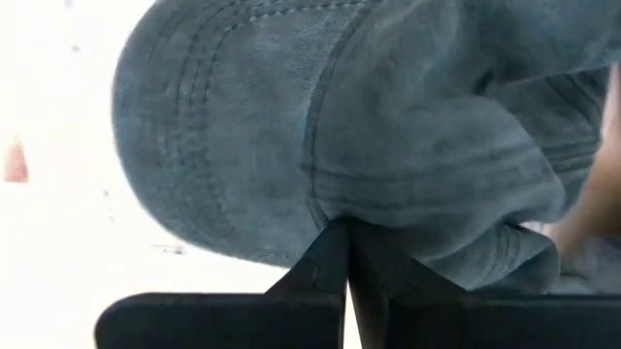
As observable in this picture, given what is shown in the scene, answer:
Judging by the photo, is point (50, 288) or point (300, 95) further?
point (50, 288)

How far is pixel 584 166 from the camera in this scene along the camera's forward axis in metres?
0.115

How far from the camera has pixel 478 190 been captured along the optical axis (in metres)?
0.102

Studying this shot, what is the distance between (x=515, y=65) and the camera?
0.102m

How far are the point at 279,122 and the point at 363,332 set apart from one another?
0.062 meters

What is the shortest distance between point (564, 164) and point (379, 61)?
82mm

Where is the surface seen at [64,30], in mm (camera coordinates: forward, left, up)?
(132, 105, 62)

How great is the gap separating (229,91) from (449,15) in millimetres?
67

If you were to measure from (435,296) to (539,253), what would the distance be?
104 millimetres

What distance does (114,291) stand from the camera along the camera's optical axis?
0.603 ft

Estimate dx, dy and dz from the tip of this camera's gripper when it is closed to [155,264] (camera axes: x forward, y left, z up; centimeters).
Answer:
(6.6, 9.8, -3.1)

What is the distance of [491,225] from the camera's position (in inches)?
4.47

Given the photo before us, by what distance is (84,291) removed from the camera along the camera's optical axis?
0.605 feet

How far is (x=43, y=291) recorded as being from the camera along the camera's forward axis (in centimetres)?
18.6

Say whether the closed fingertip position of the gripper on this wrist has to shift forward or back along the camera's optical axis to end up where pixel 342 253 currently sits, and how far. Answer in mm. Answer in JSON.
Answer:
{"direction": "back", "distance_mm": 33}

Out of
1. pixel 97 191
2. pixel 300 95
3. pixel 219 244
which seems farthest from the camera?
pixel 97 191

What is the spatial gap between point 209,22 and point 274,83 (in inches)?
0.94

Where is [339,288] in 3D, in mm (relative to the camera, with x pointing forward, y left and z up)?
(60, -5, -21)

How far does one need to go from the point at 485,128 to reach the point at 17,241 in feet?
0.779

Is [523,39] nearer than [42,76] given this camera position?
Yes

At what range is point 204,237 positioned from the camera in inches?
4.57

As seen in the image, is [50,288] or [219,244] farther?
[50,288]

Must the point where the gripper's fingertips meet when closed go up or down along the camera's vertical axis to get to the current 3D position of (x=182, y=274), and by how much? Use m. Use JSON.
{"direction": "down", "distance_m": 0.037}

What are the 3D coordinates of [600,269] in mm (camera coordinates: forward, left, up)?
(159, -148, -47)

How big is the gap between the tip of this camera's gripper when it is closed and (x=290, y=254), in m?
0.021

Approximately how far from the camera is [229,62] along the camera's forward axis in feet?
0.288

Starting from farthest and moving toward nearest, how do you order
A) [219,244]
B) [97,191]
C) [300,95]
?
[97,191] → [219,244] → [300,95]
